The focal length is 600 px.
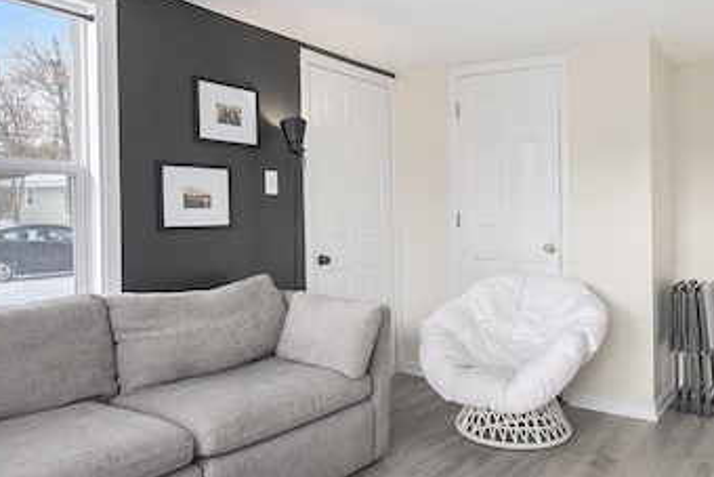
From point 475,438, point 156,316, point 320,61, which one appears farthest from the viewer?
point 320,61

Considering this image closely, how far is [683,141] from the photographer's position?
12.4ft

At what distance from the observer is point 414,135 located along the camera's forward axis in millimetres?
4436

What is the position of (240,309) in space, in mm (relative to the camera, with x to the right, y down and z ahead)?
(-529, 325, 2989)

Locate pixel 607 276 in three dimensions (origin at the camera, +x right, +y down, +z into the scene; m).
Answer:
(1.58, 0.23, 3.59)

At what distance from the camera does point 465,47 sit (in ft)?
12.1

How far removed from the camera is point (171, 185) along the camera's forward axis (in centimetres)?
307

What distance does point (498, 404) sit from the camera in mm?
2929

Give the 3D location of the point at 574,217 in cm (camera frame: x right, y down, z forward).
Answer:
(142, -14, 372)

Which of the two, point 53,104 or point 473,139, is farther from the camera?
point 473,139

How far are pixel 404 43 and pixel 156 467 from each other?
2.64 metres

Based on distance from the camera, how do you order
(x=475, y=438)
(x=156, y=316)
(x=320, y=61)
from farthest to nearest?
1. (x=320, y=61)
2. (x=475, y=438)
3. (x=156, y=316)

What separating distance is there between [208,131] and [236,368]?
1.21 metres

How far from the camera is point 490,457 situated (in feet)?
10.0

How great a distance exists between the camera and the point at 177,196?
3.10 meters

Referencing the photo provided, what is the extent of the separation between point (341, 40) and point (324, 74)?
29 centimetres

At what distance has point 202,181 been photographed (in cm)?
320

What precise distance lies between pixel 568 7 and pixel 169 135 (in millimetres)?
2098

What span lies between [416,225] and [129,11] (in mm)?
2406

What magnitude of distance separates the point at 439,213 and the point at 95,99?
7.85ft

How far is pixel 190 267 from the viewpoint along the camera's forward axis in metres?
3.18

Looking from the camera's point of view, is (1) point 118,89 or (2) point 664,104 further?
(2) point 664,104

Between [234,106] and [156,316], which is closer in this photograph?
[156,316]
